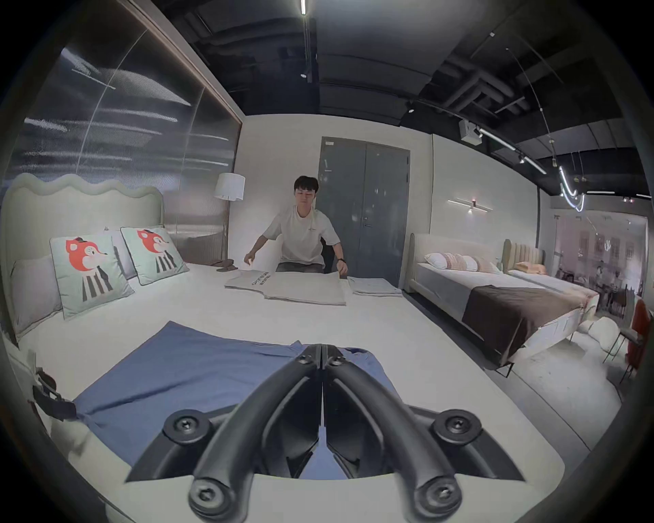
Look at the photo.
[request] Out of the point at <186, 241> and the point at <441, 376>, which is closer in?
[reply] point at <441, 376>
[request] Is the point at <391, 107> out past 3 ft from the camera?
[reply] yes
[request] Tell me how much more distant the point at <268, 195> is than the point at <194, 127>. [feet] Leave out the unit.
[reply] 4.0
[request] How much extra depth does the point at <275, 232> have over the point at <431, 396>, in feet? Leave out the unit.
[reply] 4.2
[request] Estimate the distance that separates the point at <441, 376> and the point at <186, 241>. [feet] Leave out the unit.
[reply] 7.9
